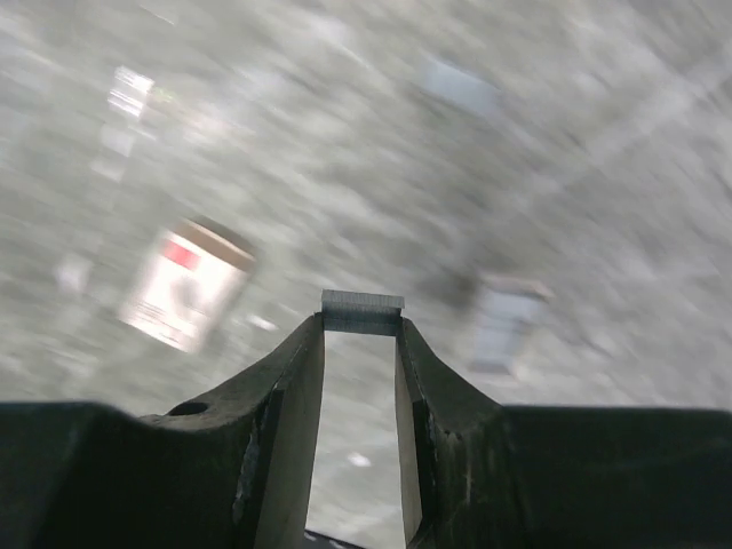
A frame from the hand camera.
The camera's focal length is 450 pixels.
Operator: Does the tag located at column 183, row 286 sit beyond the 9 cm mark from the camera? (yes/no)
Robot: yes
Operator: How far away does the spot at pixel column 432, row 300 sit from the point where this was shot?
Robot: approximately 21.4 cm
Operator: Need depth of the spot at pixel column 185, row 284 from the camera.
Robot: approximately 18.7 cm
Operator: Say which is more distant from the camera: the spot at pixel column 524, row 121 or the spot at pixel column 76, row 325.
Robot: the spot at pixel column 76, row 325
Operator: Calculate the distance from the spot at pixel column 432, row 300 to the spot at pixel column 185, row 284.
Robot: approximately 11.0 cm
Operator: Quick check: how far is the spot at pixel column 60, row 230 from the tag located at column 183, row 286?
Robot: approximately 6.1 cm
